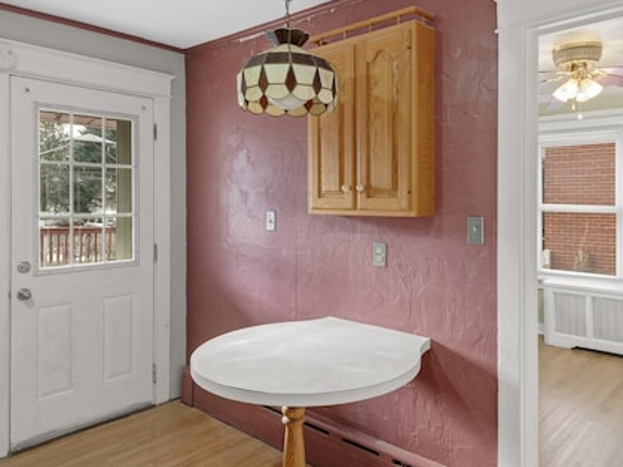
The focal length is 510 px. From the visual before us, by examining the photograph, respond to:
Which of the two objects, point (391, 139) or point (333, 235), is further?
point (333, 235)

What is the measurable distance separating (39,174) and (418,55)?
7.11 feet

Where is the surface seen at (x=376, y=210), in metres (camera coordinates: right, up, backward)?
(0.29, 0.10, -2.21)

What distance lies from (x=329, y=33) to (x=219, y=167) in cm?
126

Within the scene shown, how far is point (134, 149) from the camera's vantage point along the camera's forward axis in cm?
329

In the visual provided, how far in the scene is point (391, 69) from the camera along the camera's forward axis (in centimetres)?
215

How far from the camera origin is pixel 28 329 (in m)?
2.92

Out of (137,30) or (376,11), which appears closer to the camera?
(376,11)

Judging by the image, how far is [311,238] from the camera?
2768 millimetres

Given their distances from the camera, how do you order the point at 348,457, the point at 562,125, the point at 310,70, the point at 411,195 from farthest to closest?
the point at 562,125 → the point at 348,457 → the point at 411,195 → the point at 310,70

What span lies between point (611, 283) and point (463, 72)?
3.63 meters

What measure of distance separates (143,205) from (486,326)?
2.28m

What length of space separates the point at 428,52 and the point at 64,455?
109 inches

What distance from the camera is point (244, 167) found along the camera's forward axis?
313cm

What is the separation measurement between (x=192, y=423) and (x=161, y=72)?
7.36 ft

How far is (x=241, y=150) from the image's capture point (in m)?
3.14

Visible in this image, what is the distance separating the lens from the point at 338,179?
2358 mm

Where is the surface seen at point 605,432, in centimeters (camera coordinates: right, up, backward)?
(178, -119, -305)

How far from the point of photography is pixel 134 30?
3.07 meters

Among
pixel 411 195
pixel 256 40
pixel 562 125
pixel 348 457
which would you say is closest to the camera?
pixel 411 195

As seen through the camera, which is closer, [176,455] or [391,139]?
[391,139]

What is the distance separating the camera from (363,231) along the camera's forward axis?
2515 mm

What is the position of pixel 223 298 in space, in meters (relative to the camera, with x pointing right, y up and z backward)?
(-0.56, -0.41, -3.34)
